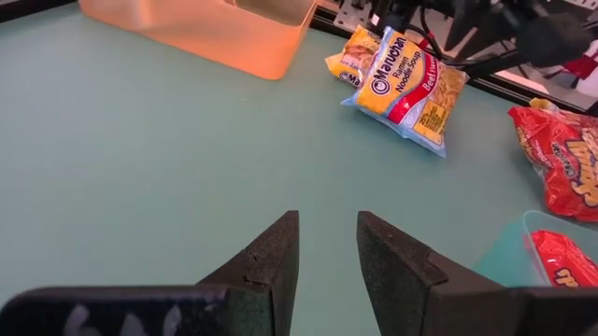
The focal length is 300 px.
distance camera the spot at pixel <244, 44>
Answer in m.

Looks like 0.311 m.

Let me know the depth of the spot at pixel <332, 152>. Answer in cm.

Depth: 28.4 cm.

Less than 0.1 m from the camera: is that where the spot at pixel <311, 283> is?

No

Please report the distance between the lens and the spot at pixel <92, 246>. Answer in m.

It's about 0.172 m away.

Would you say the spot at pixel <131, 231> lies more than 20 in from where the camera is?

No

